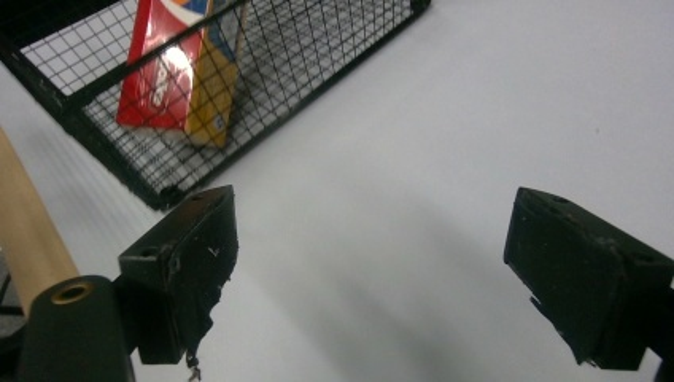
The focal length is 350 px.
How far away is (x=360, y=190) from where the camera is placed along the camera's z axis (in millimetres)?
235

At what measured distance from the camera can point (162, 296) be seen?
6.3cm

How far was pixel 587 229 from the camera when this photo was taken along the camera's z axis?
2.72 inches

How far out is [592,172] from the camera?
0.218m

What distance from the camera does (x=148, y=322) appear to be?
0.211 ft

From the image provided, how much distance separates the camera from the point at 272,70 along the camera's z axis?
32.0cm

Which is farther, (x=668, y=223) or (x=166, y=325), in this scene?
(x=668, y=223)

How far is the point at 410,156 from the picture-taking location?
9.64 inches

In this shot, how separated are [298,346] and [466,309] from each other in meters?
0.092

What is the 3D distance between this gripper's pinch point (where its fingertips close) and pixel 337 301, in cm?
10.1

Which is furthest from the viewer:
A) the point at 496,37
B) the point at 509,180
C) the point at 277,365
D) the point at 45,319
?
the point at 496,37

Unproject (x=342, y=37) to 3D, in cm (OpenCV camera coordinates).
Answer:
(0.6, -14.8, 33.3)

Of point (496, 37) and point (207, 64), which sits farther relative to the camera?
point (496, 37)

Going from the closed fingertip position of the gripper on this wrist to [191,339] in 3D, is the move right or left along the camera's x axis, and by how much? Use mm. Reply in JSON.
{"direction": "left", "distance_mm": 38}

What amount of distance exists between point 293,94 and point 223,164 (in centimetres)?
8.7

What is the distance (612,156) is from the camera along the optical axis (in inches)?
8.77

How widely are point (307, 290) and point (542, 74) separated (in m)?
0.246

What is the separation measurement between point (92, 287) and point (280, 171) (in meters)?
0.197

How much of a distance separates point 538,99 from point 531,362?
18.6 centimetres

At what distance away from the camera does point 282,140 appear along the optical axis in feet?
0.888

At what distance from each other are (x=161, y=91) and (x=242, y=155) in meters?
0.073

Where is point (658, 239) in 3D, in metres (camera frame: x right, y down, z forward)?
(0.178, 0.027, 0.190)

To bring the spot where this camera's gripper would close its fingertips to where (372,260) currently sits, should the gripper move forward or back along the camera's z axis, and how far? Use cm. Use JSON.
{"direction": "forward", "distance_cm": 9.4}

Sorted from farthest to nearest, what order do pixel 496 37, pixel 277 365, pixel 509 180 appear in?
pixel 496 37, pixel 509 180, pixel 277 365

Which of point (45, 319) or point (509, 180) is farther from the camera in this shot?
point (509, 180)

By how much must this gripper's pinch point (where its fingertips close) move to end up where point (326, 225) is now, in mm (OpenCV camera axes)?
(-15, 16, 112)

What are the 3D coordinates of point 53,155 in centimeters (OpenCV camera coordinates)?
(-24.7, -3.1, 29.9)
